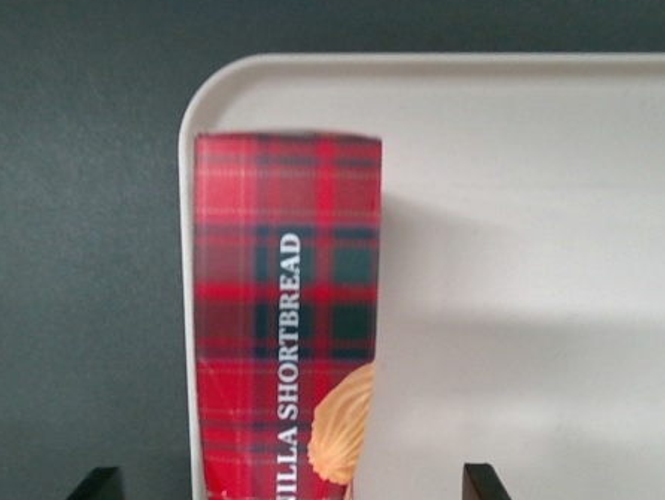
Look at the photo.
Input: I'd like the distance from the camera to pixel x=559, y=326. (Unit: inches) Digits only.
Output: 9.0
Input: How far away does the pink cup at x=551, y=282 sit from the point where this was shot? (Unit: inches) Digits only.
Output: not visible
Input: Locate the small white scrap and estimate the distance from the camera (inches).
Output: not in frame
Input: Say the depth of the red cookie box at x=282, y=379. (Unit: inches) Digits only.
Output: 4.8
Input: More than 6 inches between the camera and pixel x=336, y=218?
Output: no
